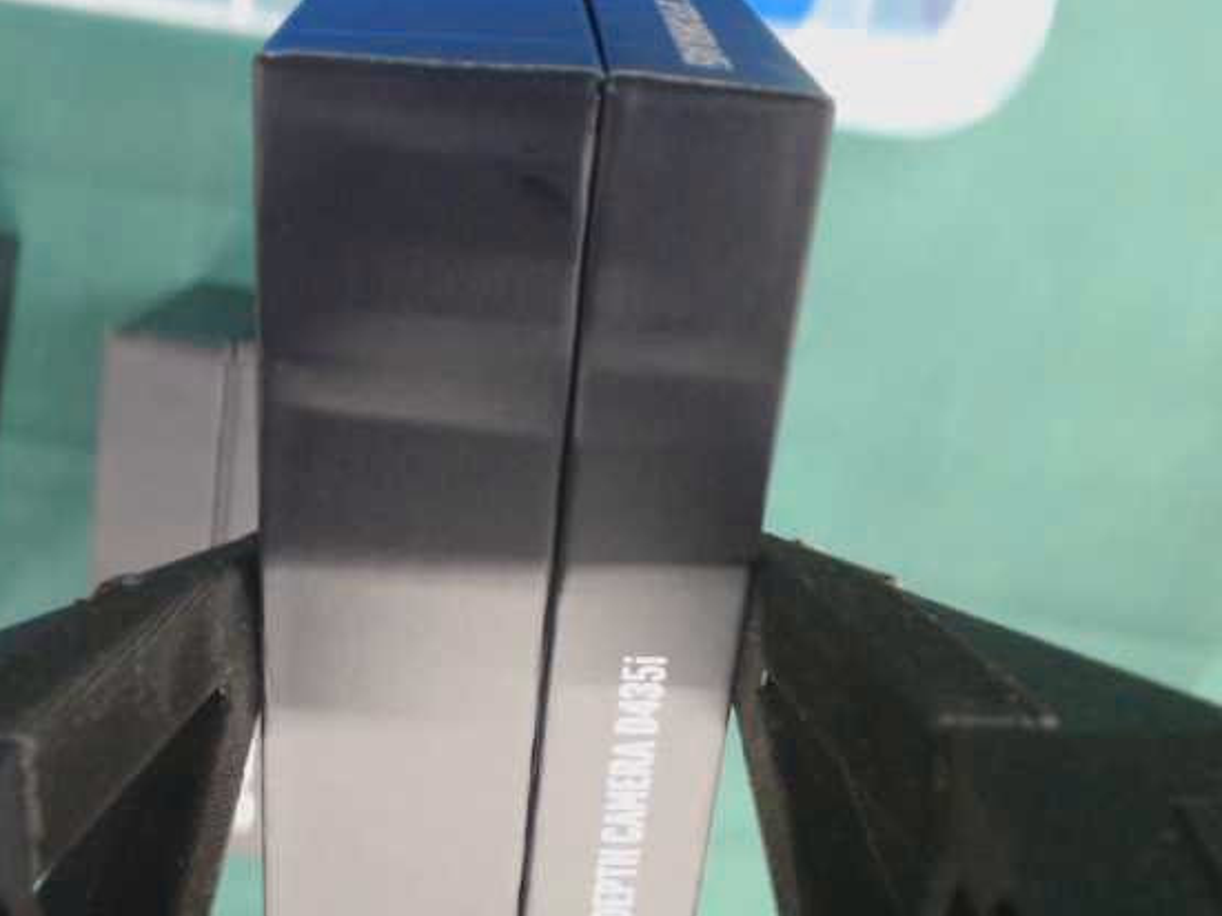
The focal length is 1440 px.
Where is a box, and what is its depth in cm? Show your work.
Location: (535, 515)
Edge pixels: (262, 467), (768, 467)
Span in the image = 768 - 262 = 506 px
True span ~ 4.6 cm
Distance = focal length * true span / span in the image = 1440 * 4.6 / 506 = 13.1 cm
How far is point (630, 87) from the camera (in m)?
0.114
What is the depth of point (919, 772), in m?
0.098
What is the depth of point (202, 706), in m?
0.132
